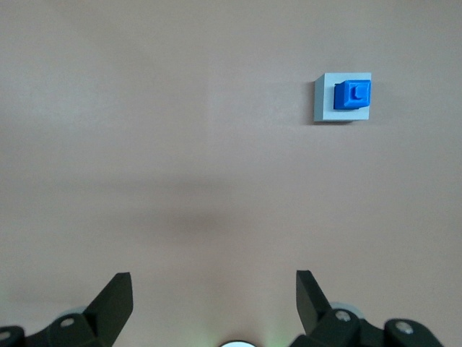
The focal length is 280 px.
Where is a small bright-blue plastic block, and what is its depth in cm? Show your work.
Location: (351, 94)
Opposite edges: (334, 94), (369, 94)
Size in pixels = 369 − 334 = 35 px
True size ≈ 6.4 cm
Depth = focal length × true size / size in pixels = 280 × 6.4 / 35 = 51.2 cm
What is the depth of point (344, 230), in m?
0.655
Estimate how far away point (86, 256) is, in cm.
69.5
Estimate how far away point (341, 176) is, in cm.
64.1
